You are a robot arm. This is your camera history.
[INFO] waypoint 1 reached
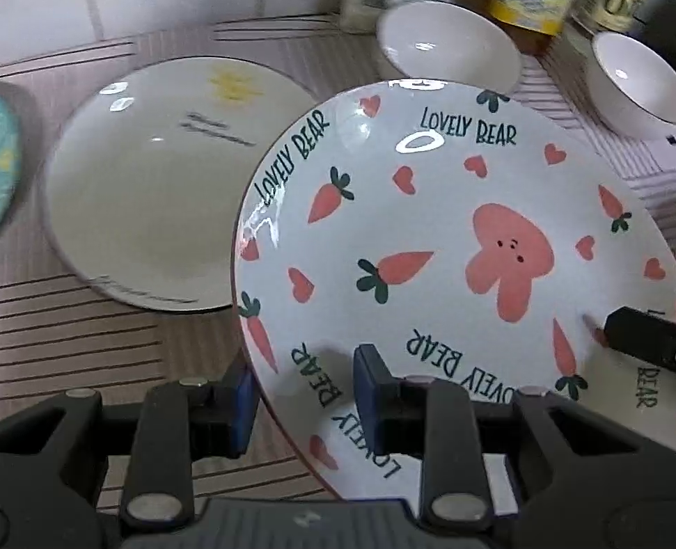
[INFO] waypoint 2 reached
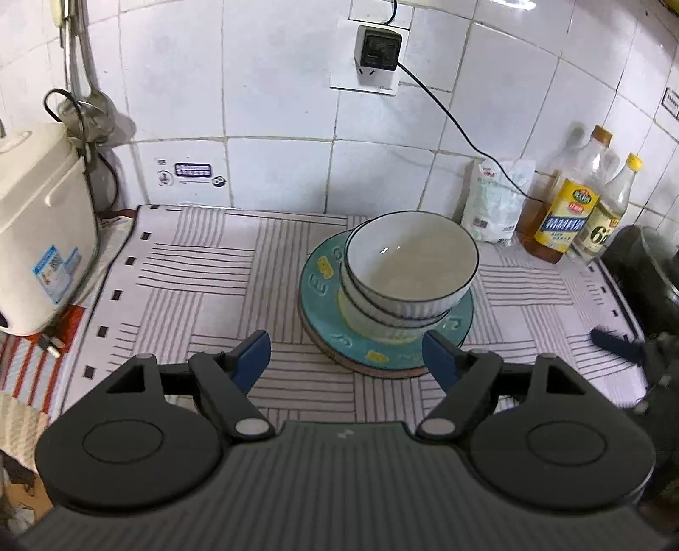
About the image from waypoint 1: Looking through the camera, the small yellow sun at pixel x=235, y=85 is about 36.0 cm away.
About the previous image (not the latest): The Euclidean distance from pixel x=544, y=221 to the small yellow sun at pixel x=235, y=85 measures 24.9 cm.
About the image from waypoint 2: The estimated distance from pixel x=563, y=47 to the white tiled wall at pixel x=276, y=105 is 42.1 cm.
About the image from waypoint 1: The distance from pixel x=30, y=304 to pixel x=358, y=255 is 22.8 cm.
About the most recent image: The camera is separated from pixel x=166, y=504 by 3.5 cm.
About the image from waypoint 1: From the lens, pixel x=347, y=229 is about 18.5 cm away.
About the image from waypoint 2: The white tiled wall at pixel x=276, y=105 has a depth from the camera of 36.7 cm.
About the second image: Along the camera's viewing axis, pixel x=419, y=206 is 49.9 cm out.
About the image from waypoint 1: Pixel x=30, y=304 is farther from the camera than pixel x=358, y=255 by 10.5 cm.
